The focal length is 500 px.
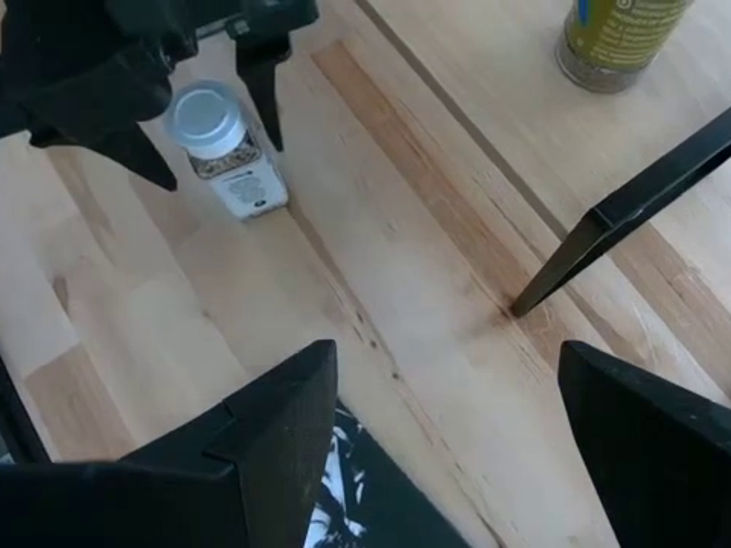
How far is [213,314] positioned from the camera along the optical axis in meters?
0.372

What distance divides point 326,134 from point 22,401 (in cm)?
29.7

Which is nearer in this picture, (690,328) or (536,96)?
(690,328)

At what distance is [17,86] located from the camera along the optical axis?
201 millimetres

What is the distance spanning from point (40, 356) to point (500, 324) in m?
0.336

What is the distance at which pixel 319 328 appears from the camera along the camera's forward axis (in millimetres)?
361

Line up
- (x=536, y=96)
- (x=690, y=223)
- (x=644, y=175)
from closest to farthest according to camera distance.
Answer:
1. (x=644, y=175)
2. (x=690, y=223)
3. (x=536, y=96)

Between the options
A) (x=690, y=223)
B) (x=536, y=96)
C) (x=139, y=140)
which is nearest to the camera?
(x=139, y=140)

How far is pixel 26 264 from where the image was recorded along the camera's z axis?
1.304 feet

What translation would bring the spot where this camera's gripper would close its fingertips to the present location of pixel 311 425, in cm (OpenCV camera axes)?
(-2.8, 0.7, -2.3)

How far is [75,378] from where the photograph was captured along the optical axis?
37.0 cm

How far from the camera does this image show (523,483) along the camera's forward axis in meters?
0.320

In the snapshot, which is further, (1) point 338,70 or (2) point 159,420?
(1) point 338,70

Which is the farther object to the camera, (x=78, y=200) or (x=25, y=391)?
(x=78, y=200)

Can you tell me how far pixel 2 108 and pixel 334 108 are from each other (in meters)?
0.223

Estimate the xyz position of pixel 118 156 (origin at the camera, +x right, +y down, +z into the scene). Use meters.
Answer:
(-0.141, -0.067, 0.293)

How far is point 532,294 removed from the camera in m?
0.311

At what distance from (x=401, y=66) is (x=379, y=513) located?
1.121ft

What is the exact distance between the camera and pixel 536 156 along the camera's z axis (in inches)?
14.89

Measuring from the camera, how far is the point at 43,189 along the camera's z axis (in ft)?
1.355

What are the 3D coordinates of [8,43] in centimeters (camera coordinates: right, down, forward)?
(-13.9, -9.0, 20.4)

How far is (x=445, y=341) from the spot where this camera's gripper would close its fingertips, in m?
0.246

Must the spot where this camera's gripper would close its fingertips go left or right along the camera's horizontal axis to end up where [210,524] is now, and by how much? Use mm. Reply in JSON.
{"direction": "left", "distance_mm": 35}

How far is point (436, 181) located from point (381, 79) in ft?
0.336

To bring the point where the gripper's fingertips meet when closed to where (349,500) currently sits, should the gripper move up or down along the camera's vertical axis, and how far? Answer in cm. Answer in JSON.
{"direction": "down", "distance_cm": 12.6}

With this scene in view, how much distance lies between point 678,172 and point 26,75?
0.254m

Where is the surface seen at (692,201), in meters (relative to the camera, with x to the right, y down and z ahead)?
(0.250, -0.056, 0.357)
